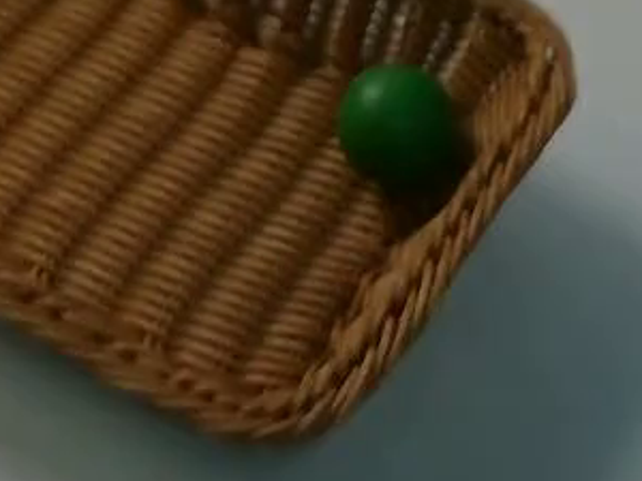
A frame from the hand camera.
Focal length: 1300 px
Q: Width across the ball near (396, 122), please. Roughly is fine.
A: about 0.04 meters
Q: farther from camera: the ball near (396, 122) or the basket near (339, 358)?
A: the ball
